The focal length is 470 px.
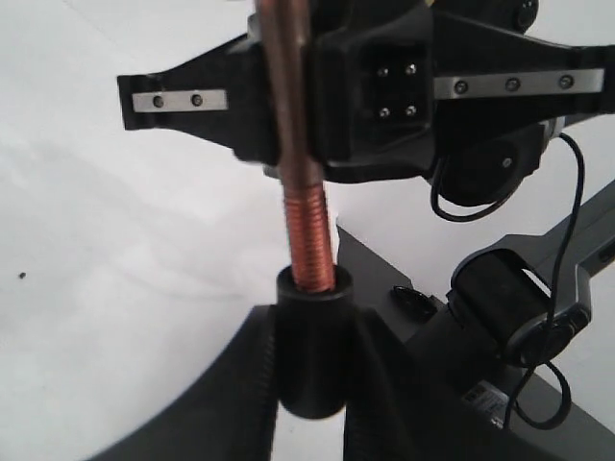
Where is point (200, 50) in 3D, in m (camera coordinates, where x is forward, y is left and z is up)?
(0.684, 0.155, 0.229)

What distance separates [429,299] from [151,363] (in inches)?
19.22

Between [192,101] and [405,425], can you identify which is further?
[192,101]

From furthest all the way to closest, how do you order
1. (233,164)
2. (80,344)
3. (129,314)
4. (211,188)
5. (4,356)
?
1. (233,164)
2. (211,188)
3. (129,314)
4. (80,344)
5. (4,356)

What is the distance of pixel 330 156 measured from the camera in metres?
0.093

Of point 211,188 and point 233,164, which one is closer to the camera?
point 211,188

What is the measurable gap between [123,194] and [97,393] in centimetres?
20.0

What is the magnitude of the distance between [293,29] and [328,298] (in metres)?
0.054

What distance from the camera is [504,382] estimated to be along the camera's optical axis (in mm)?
428

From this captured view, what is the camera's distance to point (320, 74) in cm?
8.9

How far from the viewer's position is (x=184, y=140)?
58.9 centimetres

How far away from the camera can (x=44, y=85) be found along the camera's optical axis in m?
0.468

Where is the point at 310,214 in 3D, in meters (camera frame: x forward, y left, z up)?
(0.098, -0.001, -0.001)

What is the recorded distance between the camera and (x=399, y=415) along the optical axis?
71 millimetres

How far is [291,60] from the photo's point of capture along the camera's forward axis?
0.289 ft

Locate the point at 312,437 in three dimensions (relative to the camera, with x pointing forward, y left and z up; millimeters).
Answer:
(324, -3, -154)

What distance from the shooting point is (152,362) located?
11.19 inches

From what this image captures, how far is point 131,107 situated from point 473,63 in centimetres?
10.1

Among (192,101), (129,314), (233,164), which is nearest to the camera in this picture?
(192,101)

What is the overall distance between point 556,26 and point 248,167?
1.480ft

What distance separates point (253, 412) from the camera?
7.4 centimetres

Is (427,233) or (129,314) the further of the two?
(427,233)

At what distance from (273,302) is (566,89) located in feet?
1.109
